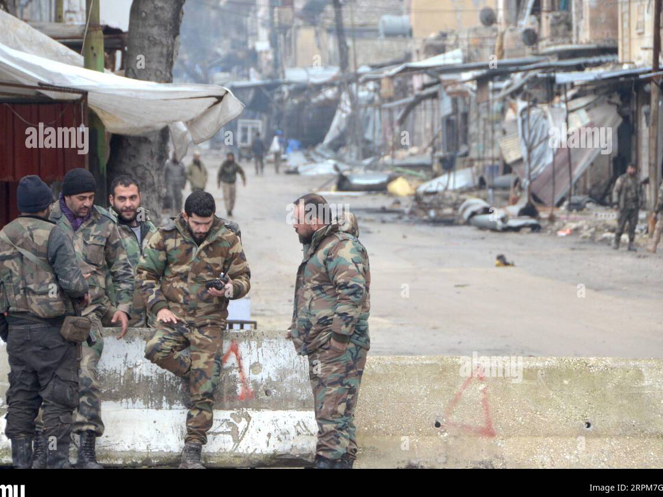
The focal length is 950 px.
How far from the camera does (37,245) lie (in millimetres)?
5200

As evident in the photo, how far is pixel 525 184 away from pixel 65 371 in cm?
2192

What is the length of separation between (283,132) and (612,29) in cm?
2777

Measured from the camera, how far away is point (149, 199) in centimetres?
1020

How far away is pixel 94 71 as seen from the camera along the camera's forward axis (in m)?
9.39

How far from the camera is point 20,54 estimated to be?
8419 millimetres

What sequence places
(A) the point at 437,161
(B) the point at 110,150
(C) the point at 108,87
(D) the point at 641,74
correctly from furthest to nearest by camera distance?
(A) the point at 437,161 > (D) the point at 641,74 > (B) the point at 110,150 > (C) the point at 108,87

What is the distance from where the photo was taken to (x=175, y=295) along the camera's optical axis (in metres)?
5.75

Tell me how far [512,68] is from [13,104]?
18953mm

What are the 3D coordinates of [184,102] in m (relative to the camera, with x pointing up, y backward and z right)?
(1.37, -8.87, -1.38)

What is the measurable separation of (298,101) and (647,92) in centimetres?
3038

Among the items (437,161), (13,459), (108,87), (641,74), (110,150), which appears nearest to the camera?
(13,459)

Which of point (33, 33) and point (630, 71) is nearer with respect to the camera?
point (33, 33)

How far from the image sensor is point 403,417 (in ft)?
20.2

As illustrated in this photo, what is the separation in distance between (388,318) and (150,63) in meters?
4.32

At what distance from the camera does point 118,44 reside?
12740 mm

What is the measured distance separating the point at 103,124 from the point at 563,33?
2588 centimetres

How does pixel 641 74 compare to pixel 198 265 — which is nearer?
pixel 198 265

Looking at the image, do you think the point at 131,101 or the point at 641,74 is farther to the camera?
the point at 641,74

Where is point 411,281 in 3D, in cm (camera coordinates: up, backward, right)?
(-53, -1509, 127)

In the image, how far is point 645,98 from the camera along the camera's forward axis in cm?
2421

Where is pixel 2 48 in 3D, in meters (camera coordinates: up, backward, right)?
(1.76, -8.28, -2.89)

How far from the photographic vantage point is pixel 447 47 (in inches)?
1736
